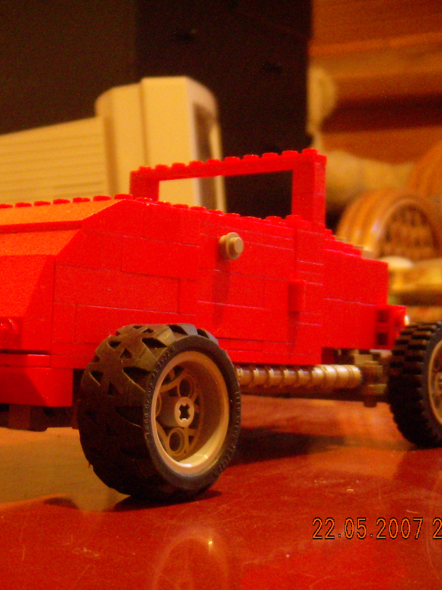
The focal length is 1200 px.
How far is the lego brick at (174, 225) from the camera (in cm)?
33.6
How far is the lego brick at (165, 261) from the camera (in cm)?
33.2
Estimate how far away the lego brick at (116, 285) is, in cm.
32.0
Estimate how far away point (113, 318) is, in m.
0.321
